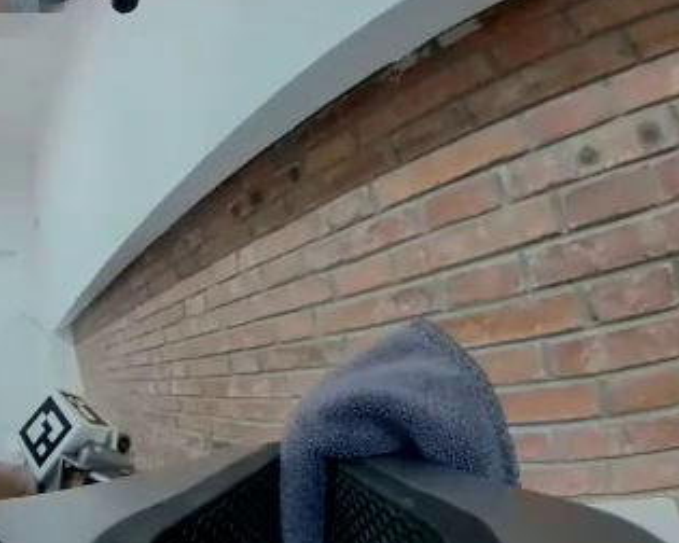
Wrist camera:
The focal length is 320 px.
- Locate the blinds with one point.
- I don't see the blinds anywhere in the frame.
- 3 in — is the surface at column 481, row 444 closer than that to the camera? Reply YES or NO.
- NO
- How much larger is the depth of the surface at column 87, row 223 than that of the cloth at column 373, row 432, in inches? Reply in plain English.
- The surface at column 87, row 223 sits 36.6 in further back.
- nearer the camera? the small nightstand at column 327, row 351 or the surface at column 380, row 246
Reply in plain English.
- I can't answer that: there isn't a small nightstand in the photo.
